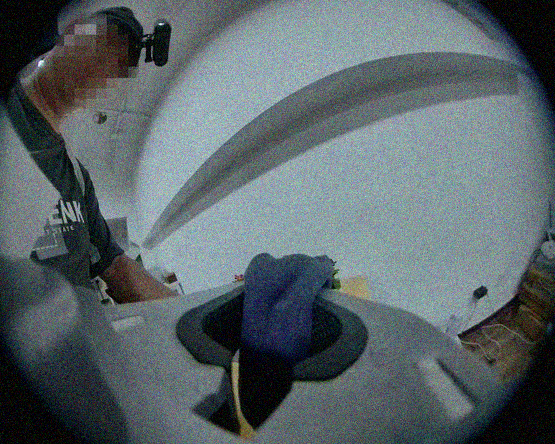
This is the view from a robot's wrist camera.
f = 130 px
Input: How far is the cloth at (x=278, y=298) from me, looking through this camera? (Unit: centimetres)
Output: Around 8.0 cm
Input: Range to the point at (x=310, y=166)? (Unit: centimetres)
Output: Around 52.1 cm
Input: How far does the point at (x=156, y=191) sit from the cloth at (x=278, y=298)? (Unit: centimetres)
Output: Around 149.6 cm
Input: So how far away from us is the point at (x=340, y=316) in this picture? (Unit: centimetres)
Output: Around 5.7 cm
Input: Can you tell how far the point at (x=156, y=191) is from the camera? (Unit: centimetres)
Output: Around 98.9 cm
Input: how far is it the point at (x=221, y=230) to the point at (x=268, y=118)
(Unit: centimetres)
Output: Around 68.3 cm
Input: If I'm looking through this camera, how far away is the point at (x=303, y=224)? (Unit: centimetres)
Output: Around 56.8 cm
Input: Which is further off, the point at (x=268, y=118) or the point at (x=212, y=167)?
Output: The point at (x=212, y=167)
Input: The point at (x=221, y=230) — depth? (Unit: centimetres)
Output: Around 81.6 cm
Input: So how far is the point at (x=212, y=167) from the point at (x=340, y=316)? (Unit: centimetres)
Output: Around 79.1 cm
